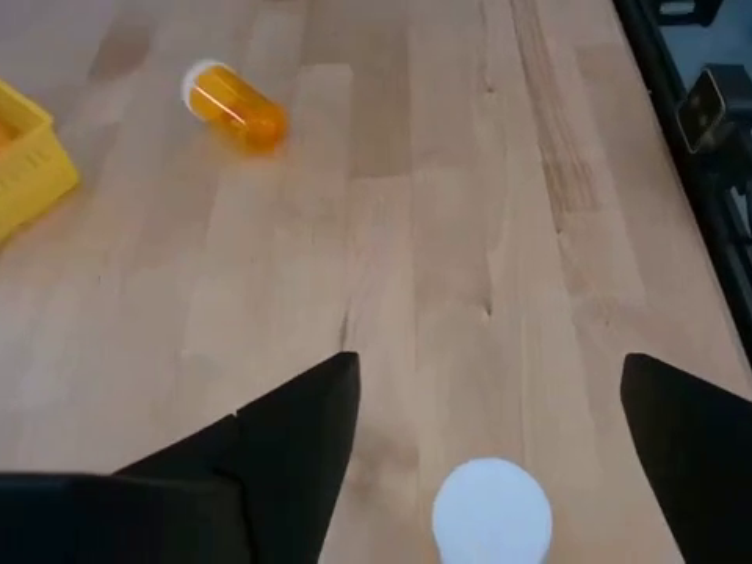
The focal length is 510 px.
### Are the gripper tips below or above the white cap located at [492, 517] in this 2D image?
In the 2D image, the gripper tips are above the white cap located at [492, 517].

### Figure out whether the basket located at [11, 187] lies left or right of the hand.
I'd say left.

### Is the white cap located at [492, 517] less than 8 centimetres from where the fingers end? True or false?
False.

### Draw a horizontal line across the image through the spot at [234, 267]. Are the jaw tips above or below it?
The jaw tips appear below the spot at [234, 267] in the image.

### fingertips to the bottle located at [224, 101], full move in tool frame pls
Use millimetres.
Go 162 millimetres to the left, 57 millimetres up and 300 millimetres forward.

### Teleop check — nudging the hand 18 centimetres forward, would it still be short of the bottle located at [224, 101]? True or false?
True.

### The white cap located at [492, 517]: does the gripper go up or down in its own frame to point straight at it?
You'd move down.

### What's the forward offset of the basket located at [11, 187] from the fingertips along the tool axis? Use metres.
Close to 0.227 metres.

